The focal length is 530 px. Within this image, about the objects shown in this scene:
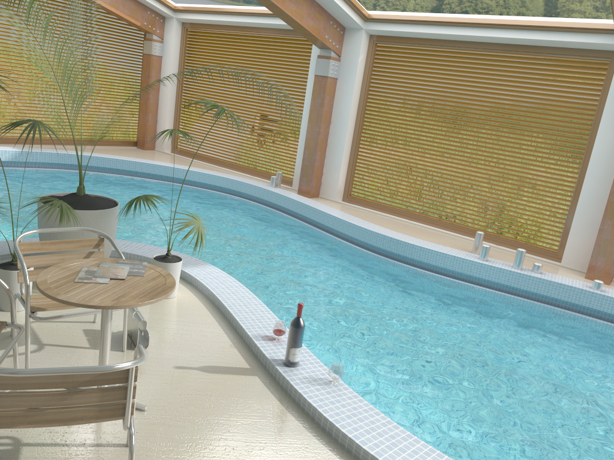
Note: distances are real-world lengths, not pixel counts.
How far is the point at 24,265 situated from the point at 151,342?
102 cm

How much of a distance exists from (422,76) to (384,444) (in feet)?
24.4

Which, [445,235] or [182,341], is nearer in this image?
[182,341]

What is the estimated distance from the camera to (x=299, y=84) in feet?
35.0

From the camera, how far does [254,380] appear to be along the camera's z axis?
345cm

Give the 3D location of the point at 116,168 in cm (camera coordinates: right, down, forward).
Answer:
(-378, -123, 1052)

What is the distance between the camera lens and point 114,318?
4.01 metres

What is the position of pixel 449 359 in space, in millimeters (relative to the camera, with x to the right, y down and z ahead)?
(1277, 1159, 4768)

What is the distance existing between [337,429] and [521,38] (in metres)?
6.73

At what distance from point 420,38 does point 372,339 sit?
5.82m

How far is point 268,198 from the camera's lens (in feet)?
31.7

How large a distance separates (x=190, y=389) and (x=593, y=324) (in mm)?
5025

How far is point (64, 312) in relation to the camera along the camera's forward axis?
398 centimetres

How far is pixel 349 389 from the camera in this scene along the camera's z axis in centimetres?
337

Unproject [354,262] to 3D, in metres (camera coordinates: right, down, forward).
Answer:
(0.64, 0.44, 7.20)

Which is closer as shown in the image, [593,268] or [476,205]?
[593,268]

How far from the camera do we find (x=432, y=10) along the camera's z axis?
1559cm

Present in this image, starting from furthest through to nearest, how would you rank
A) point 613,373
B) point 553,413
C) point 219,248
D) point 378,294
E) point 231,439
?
point 219,248, point 378,294, point 613,373, point 553,413, point 231,439

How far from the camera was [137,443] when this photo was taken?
270cm

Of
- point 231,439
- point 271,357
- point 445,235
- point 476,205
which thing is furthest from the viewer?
point 476,205

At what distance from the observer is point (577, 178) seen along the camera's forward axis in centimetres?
760

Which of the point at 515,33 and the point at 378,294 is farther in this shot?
the point at 515,33

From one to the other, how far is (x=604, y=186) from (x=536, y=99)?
5.64 ft
